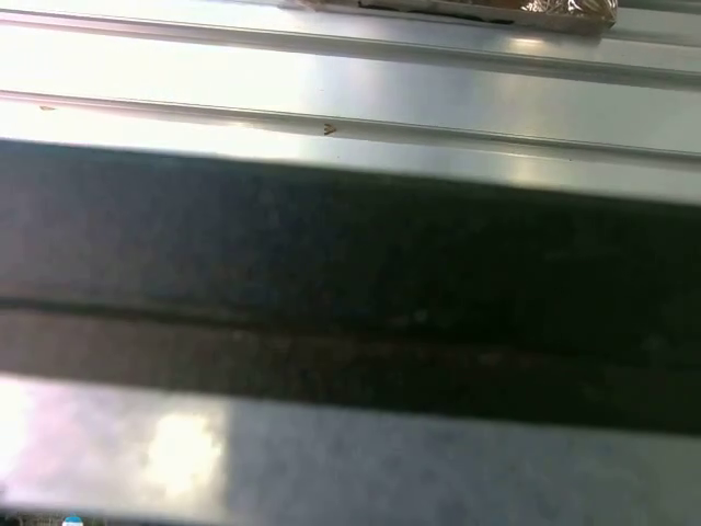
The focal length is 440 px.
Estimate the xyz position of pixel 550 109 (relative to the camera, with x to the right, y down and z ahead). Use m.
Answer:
(0.096, -0.075, 0.205)

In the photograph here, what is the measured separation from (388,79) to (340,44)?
1.13 inches

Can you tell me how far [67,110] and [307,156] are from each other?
117 mm

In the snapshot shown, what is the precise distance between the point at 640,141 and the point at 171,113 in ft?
0.728

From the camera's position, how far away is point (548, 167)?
0.204 meters

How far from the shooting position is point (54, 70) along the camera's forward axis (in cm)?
20.4

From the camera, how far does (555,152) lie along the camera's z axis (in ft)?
0.669

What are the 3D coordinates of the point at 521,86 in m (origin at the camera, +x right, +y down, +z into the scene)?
(0.083, -0.087, 0.206)

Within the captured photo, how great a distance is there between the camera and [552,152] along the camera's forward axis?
204 mm

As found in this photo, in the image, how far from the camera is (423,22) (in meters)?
0.207

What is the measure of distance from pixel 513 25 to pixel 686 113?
93 mm

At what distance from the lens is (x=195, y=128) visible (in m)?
0.205

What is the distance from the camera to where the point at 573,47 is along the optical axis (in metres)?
0.207

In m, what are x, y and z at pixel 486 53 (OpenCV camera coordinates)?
(0.066, -0.102, 0.205)

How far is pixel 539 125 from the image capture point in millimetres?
204

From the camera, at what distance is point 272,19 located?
205mm

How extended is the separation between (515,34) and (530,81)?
2.4 centimetres
